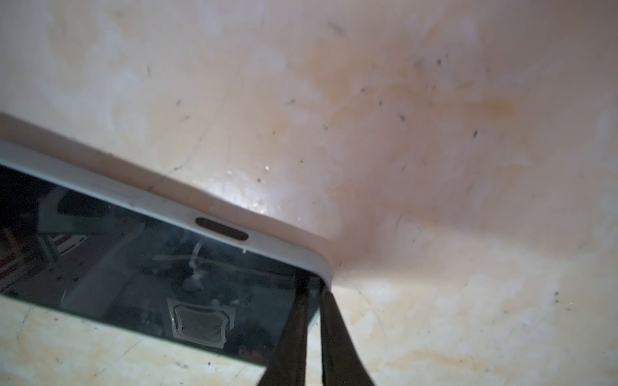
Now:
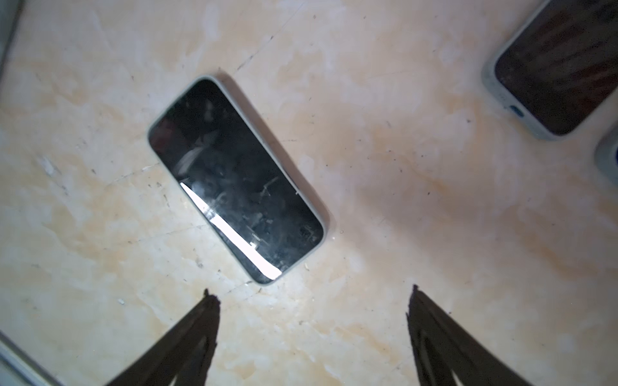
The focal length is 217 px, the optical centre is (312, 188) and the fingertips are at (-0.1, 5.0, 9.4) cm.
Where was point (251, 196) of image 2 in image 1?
[184, 285]
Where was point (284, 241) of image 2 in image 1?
[273, 315]
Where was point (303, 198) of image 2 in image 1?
[259, 252]
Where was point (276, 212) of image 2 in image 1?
[234, 288]
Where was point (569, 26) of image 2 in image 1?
out of view
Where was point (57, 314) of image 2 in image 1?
out of view
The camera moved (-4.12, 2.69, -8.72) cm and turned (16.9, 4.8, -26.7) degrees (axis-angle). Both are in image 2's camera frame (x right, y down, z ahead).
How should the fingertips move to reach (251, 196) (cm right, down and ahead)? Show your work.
In image 1: (184, 285)
Lens distortion: small
Corrected for the turn = (184, 285) rotated by (-16.9, -4.8, 26.7) degrees = (81, 288)
Disparity in x = 81 - 251 = -170 px
Pixels from centre = 81 - 312 = -231 px
Depth = (focal length * move right - pixels from centre * move ahead) / disparity = (217 * (-4.12) - (-231) * (-8.72)) / (-170) = (-894.04 - 2014.32) / (-170) = -2908.36 / (-170) = 17.1 cm
Right of the camera = (x - centre x) * depth / focal length = (251 - 312) * 17.1 / 217 = -4.8 cm
Down from the camera = (y - centre y) * depth / focal length = (196 - 188) * 17.1 / 217 = 0.6 cm
Offset = (right, down, depth) - fingertips = (-4.8, 0.6, 17.1) - (-0.1, 5.0, 9.4) = (-4.7, -4.4, 7.7) cm
Between the fingers? no
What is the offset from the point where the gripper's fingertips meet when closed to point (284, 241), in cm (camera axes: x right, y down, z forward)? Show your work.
In image 1: (273, 315)
Lens distortion: small
Corrected for the turn = (273, 315) rotated by (-16.9, -4.8, 26.7) degrees = (156, 377)
Disparity in y = 377 - 241 = 136 px
Pixels from centre = 377 - 188 = 189 px
Depth = (focal length * move down - pixels from centre * move ahead) / disparity = (217 * 2.69 - 189 * (-8.72)) / 136 = (583.73 - (-1648.08)) / 136 = 2231.81 / 136 = 16.4 cm
Right of the camera ≈ -2.1 cm
Down from the camera ≈ 3.8 cm
Offset = (right, down, depth) - fingertips = (-2.1, 3.8, 16.4) - (-0.1, 5.0, 9.4) = (-2.0, -1.2, 7.0) cm
Between the fingers? no
